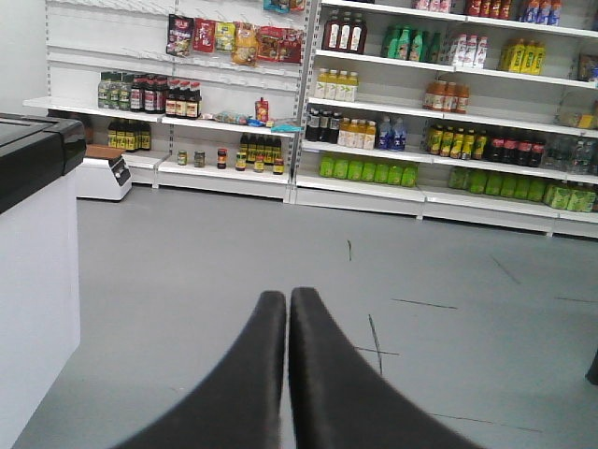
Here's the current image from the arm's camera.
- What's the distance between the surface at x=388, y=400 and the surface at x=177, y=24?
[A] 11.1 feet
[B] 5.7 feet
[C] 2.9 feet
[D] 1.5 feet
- A
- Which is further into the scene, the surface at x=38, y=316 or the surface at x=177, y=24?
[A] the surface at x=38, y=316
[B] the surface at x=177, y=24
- B
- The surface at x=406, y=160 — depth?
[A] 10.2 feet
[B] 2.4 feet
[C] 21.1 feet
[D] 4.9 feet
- A
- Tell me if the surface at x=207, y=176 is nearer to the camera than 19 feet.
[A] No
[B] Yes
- B
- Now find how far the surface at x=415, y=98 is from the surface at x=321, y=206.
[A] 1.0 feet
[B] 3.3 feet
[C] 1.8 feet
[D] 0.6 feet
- B
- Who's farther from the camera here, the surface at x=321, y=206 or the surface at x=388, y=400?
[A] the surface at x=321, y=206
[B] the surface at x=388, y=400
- A
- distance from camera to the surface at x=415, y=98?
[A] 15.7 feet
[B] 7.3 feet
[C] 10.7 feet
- C
